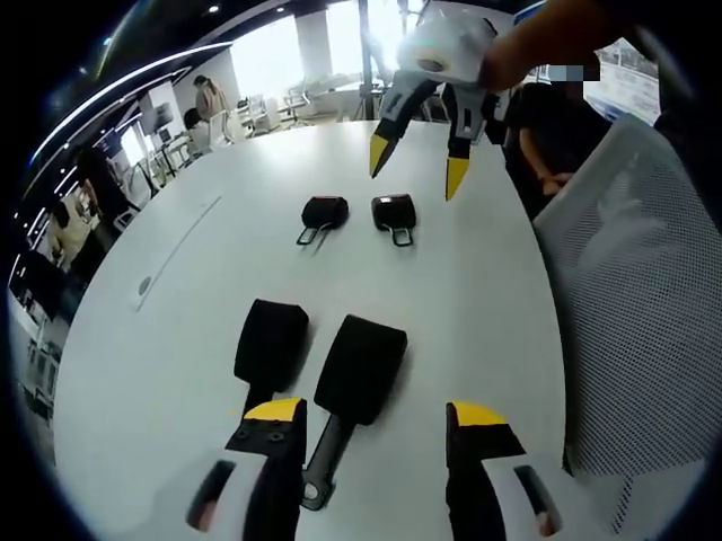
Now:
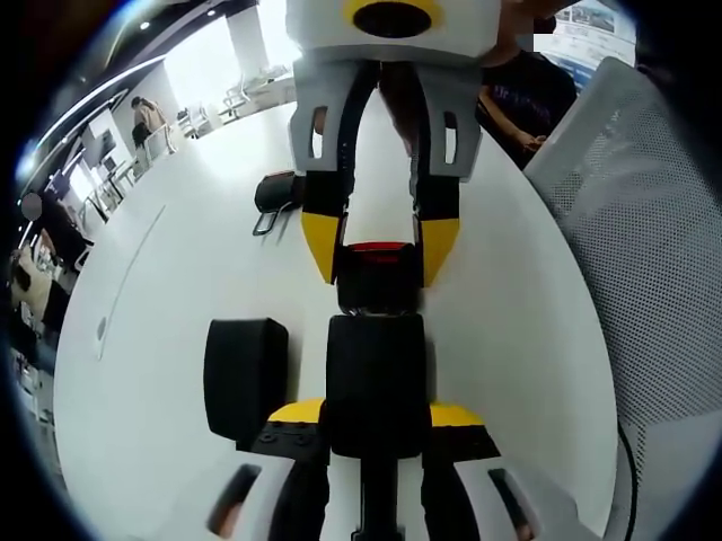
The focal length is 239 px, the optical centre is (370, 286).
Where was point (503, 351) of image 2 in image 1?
[466, 369]
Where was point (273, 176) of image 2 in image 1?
[320, 199]
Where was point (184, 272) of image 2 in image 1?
[233, 259]
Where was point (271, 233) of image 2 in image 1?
[310, 245]
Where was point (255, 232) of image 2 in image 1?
[298, 242]
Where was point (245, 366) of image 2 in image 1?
[274, 336]
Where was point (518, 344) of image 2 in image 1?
[480, 367]
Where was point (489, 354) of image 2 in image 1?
[453, 369]
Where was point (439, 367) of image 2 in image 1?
[412, 369]
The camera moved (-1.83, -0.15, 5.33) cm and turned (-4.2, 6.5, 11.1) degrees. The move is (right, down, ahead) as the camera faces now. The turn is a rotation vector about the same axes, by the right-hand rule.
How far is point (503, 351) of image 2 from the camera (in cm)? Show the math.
In image 1: (466, 369)
Lens distortion: too large to triangulate
Depth ≈ 13.1 cm
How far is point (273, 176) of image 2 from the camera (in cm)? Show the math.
In image 1: (320, 199)
Lens distortion: too large to triangulate
Depth ≈ 20.7 cm
